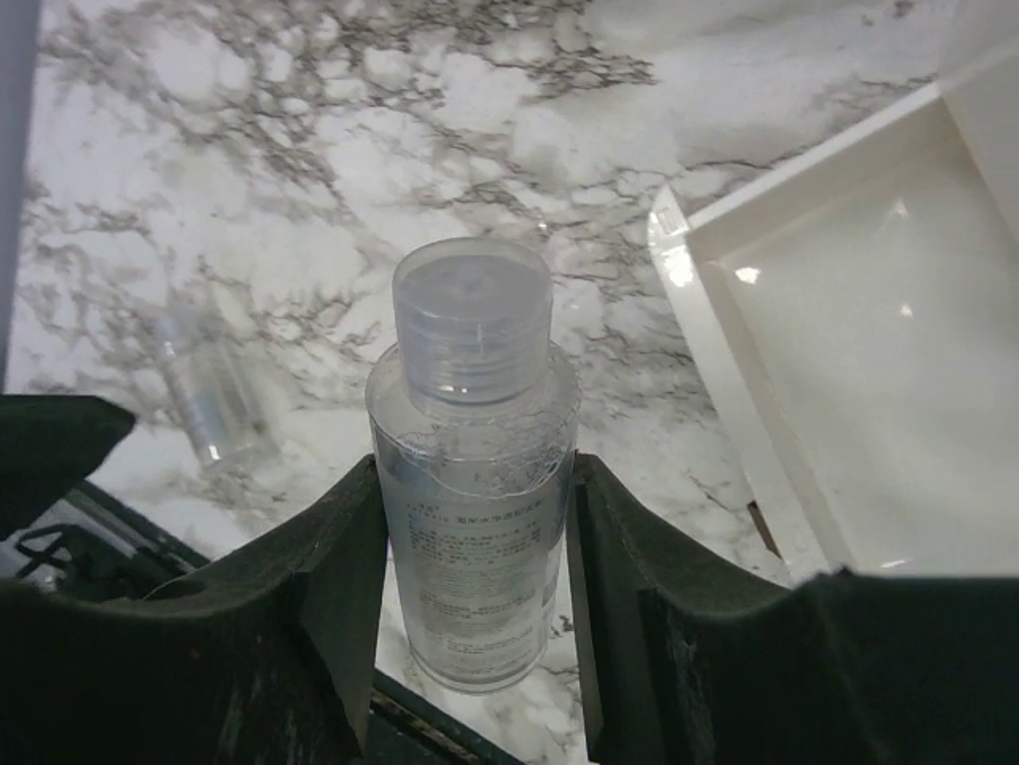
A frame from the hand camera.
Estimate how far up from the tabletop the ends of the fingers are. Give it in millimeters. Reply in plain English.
The fingertips are 181 mm off the tabletop.
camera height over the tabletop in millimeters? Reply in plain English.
The lens's height over the tabletop is 311 mm.
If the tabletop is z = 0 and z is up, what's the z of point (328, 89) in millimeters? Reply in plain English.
Point (328, 89) is 0 mm above the tabletop.
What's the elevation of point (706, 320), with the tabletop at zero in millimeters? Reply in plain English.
Point (706, 320) is 76 mm above the tabletop.
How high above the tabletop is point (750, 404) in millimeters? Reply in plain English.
Relative to the tabletop, the height of point (750, 404) is 76 mm.
